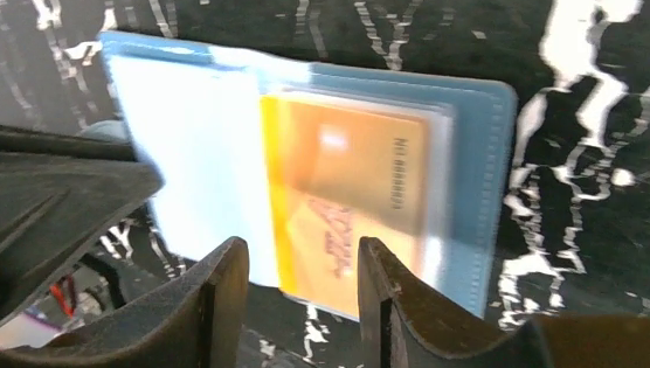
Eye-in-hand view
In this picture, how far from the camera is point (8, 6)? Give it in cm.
About 22.8 cm
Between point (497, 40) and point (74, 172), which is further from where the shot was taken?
Point (74, 172)
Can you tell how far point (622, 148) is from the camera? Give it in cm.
About 12.4 cm
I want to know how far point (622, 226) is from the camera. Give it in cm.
About 13.3 cm
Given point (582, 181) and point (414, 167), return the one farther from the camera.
Point (414, 167)
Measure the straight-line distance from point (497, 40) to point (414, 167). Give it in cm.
About 4.4 cm
